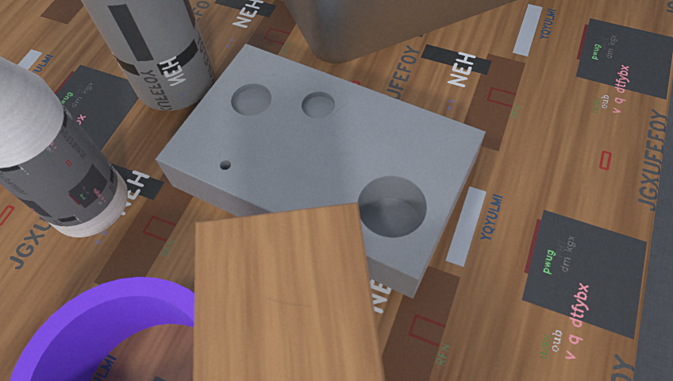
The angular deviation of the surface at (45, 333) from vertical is 90 deg.
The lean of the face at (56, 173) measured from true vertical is 0 deg.
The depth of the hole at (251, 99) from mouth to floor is 0.5 cm.
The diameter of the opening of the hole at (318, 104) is 1.9 cm.
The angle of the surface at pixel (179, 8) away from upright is 0 deg.
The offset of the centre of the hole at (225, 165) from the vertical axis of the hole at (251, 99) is 4.6 cm.
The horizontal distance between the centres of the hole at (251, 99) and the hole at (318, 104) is 3.9 cm.
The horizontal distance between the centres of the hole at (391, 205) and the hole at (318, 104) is 7.6 cm.
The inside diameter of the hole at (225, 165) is 0.6 cm.
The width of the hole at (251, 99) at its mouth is 2.4 cm.
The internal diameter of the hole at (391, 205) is 3.5 cm.
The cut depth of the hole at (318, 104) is 0.5 cm.
